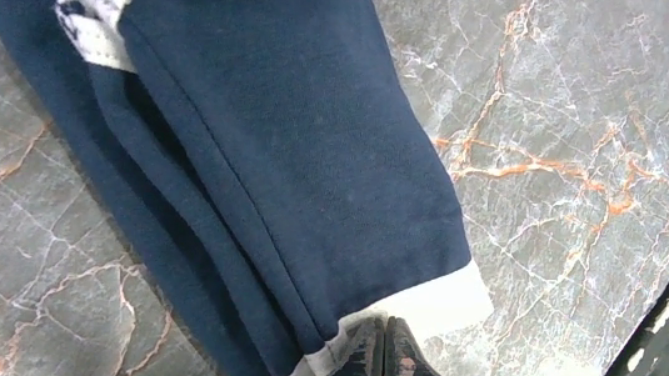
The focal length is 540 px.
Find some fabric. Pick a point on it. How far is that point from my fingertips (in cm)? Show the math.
Where the fingertips would meet: at (385, 331), depth ≈ 14.9 cm
Fabric: at (216, 81), depth ≈ 13.3 cm
Ahead = object depth - fingertip depth = 13.3 - 14.9 = -1.6 cm
Right of the fingertips ≈ -4.1 cm
Down from the fingertips ≈ -6.4 cm
Total distance = sqrt(ahead^2 + right^2 + down^2) = sqrt((-1.6)^2 + (-4.1)^2 + (-6.4)^2) = 7.8 cm
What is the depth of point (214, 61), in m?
0.133
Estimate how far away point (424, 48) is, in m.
0.175
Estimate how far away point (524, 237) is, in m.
0.189
